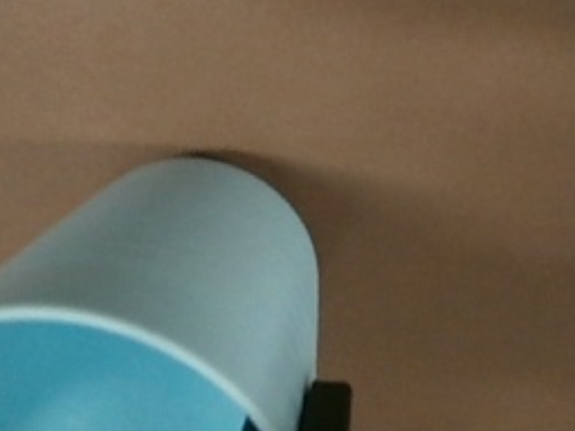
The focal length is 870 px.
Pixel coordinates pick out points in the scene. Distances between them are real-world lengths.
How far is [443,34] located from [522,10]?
18 millimetres

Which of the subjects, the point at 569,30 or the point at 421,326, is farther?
the point at 421,326

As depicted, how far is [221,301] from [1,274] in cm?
3.8

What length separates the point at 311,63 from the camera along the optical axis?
0.197 m

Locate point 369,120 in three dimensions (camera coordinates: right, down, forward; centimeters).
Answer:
(1.9, -2.2, 20.1)

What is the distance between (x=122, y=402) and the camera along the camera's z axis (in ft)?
0.670

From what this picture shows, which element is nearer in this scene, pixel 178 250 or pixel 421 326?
pixel 178 250

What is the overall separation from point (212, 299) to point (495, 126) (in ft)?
0.279

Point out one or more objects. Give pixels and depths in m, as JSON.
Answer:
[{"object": "blue cup", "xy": [147, 310], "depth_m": 0.138}]

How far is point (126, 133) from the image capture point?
0.684ft

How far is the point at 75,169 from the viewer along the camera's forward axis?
0.213 meters

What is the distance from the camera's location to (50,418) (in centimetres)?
19.3

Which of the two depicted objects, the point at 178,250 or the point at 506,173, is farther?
the point at 506,173

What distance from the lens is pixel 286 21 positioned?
7.66 inches

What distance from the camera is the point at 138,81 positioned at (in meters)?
0.204

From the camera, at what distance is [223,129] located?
8.08 inches

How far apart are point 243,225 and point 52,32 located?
6.6cm

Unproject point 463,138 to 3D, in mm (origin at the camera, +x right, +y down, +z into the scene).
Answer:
(41, -18, 200)
